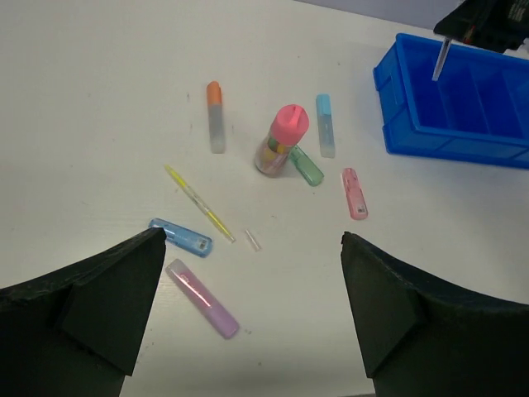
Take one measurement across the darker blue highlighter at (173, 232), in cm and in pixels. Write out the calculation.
Real size: about 8.6 cm
Edges: (150, 222), (211, 250)
Size in pixels = sqrt((211 - 150)^2 + (250 - 222)^2) = 67 px
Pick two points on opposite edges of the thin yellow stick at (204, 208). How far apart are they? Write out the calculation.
Real size: about 14.5 cm
Edges: (165, 165), (234, 241)
Size in pixels = sqrt((234 - 165)^2 + (241 - 165)^2) = 103 px
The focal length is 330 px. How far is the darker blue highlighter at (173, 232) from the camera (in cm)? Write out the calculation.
Depth = focal length * real size / size in pixels = 330 * 8.6 / 67 = 42.4 cm
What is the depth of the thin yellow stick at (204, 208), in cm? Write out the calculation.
Depth = focal length * real size / size in pixels = 330 * 14.5 / 103 = 46.5 cm
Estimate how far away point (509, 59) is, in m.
0.608
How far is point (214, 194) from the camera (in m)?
0.462
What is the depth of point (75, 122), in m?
0.449
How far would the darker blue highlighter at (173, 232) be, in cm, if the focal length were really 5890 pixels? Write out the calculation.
Depth = focal length * real size / size in pixels = 5890 * 8.6 / 67 = 756.0 cm
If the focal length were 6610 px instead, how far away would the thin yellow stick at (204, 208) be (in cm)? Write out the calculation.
Depth = focal length * real size / size in pixels = 6610 * 14.5 / 103 = 930.5 cm
